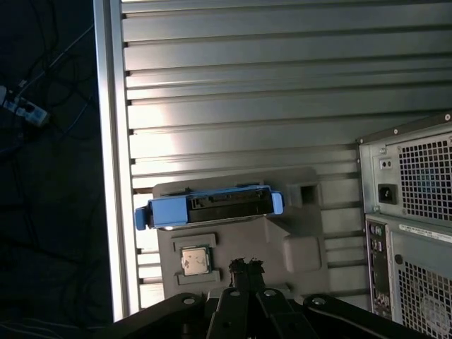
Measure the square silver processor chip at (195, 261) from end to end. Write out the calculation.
Real size ≈ 3.4 cm
Opposite edges: (195, 247), (195, 274)
Apparent size = 274 - 247 = 27 px
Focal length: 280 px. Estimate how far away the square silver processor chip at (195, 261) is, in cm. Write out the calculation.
Distance from the camera = focal length · real size / apparent size = 280 · 3.4 / 27 = 35.3 cm
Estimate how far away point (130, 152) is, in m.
0.372
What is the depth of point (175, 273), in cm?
35.6
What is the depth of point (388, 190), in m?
0.337
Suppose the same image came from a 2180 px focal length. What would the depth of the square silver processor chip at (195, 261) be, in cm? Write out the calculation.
Distance from the camera = focal length · real size / apparent size = 2180 · 3.4 / 27 = 274.5 cm
